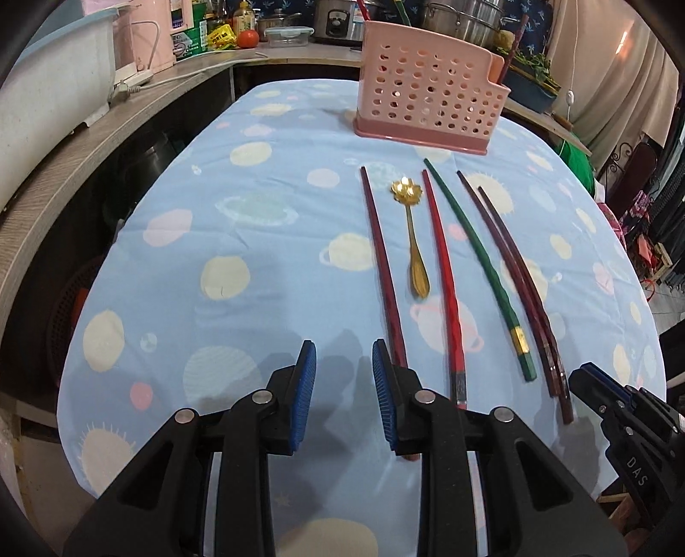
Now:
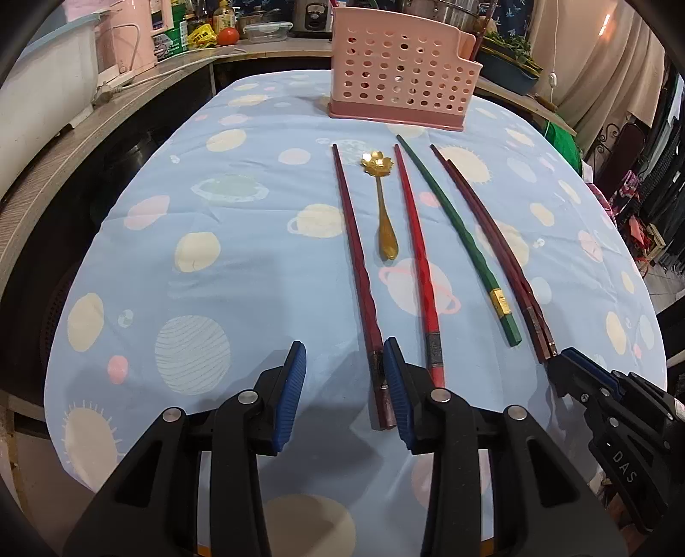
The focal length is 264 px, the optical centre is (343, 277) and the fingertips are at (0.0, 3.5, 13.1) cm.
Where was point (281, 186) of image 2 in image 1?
[310, 210]
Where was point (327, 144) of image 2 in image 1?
[355, 166]
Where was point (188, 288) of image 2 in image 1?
[217, 317]
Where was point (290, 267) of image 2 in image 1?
[322, 302]
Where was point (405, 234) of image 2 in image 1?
[435, 269]
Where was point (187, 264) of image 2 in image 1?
[215, 290]
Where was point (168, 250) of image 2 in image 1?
[193, 273]
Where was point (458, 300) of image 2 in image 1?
[482, 338]
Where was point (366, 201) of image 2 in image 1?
[397, 232]
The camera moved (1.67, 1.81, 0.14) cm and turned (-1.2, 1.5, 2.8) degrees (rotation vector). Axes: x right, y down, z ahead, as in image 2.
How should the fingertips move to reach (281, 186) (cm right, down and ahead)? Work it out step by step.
In image 1: (310, 210)
Lens distortion: too large to triangulate
Depth ~ 19.9 cm
Right of the camera ~ -5.0 cm
Down from the camera ~ -7.4 cm
Offset = (right, down, depth) - fingertips = (-5.0, -7.4, 19.9) - (0.0, 3.5, 13.1) = (-5.0, -10.9, 6.8) cm
If I closed now, would that point be between the fingertips? no
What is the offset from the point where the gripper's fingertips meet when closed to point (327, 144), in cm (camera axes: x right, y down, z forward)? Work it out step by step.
In image 1: (355, 166)
Lens distortion: too large to triangulate
Depth ~ 23.9 cm
Right of the camera ~ -1.6 cm
Down from the camera ~ -13.3 cm
Offset = (right, down, depth) - fingertips = (-1.6, -13.3, 23.9) - (0.0, 3.5, 13.1) = (-1.6, -16.8, 10.8) cm
If I closed now, would that point be between the fingertips? no
